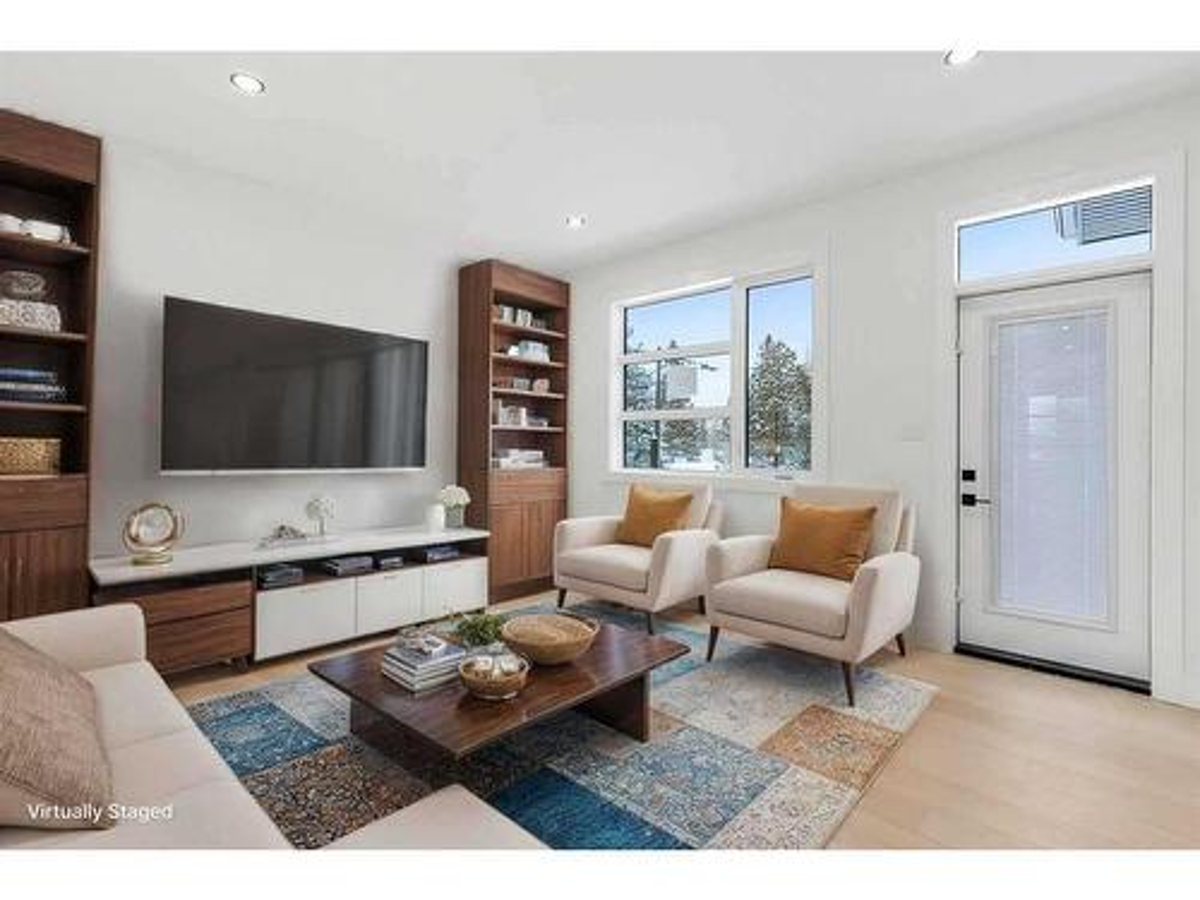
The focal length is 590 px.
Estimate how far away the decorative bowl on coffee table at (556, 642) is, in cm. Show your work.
Edge pixels: (501, 633), (598, 633)
Real size ≈ 33.1 cm
Size in the image = 598 - 501 = 97 px
Distance from the camera = focal length × real size / size in the image = 590 × 33.1 / 97 = 201.3 cm
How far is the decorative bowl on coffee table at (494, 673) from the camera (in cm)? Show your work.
Edge pixels: (459, 676), (528, 676)
Real size ≈ 20.6 cm
Size in the image = 528 - 459 = 69 px
Distance from the camera = focal length × real size / size in the image = 590 × 20.6 / 69 = 176.1 cm
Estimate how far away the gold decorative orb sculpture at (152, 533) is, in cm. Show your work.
Edge pixels: (151, 502), (151, 565)
Real size ≈ 29.7 cm
Size in the image = 565 - 502 = 63 px
Distance from the camera = focal length × real size / size in the image = 590 × 29.7 / 63 = 278.1 cm
